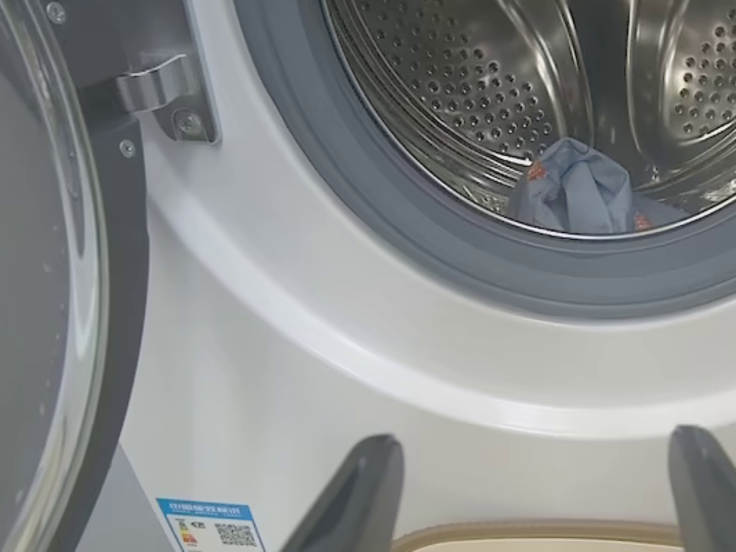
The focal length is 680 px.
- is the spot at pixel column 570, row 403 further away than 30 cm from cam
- Yes.
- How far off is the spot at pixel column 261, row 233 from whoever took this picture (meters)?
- 0.389 m.
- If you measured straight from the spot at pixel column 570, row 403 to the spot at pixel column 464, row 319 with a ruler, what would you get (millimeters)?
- 87 mm.
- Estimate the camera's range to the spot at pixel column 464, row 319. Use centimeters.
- 39.2 cm.
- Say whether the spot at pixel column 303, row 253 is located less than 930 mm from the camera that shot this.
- Yes.
